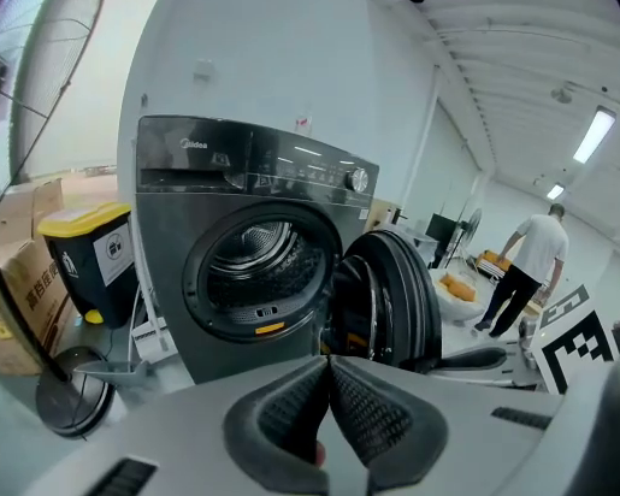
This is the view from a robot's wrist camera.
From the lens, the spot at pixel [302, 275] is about 674 millimetres away.
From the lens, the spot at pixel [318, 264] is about 664 millimetres away.
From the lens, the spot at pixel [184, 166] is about 291 millimetres away.
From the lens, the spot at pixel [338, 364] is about 92 millimetres away.
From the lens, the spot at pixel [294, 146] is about 371 millimetres away.
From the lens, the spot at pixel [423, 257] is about 1595 millimetres away.
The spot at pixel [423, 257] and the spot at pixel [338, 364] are 1857 millimetres apart.
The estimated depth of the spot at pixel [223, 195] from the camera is 343 millimetres.
